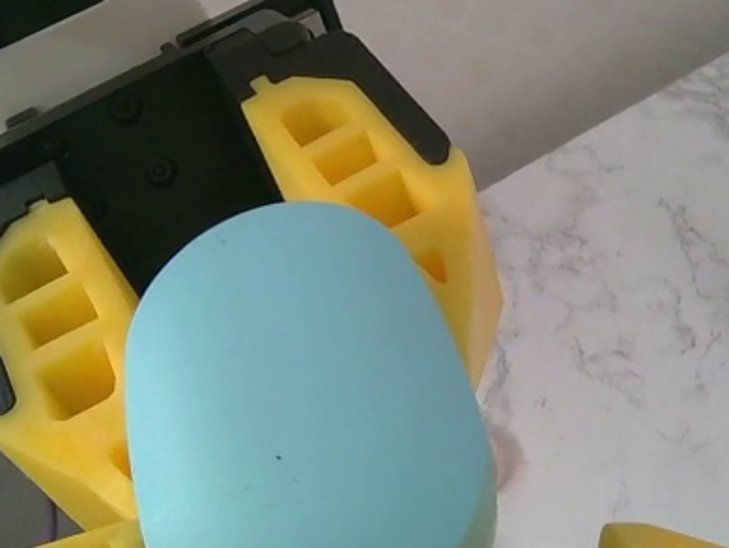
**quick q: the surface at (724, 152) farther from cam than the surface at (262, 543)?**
yes

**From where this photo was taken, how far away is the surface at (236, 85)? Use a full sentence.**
Looking through the camera, the surface at (236, 85) is about 13.6 cm away.

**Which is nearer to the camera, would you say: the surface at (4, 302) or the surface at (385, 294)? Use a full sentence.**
Comparing the surface at (4, 302) with the surface at (385, 294), the nearer to the camera is the surface at (385, 294).

